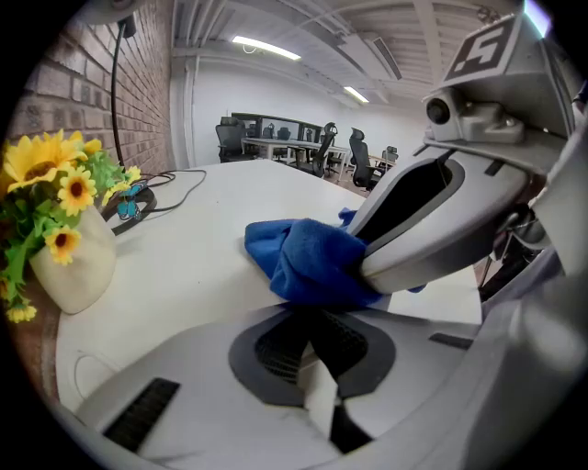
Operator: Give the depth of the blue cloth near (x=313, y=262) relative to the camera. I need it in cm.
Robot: 6.8
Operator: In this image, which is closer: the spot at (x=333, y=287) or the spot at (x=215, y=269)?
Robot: spot at (x=333, y=287)
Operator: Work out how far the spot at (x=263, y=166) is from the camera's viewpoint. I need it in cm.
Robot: 47.9
